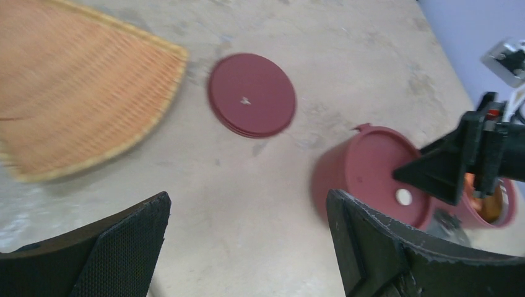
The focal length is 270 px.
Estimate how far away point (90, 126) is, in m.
0.311
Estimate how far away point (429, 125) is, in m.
0.554
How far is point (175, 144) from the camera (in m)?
0.353
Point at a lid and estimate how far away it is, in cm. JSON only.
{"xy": [250, 88], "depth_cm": 41.0}
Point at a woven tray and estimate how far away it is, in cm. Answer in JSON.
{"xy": [91, 73], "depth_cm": 32.9}
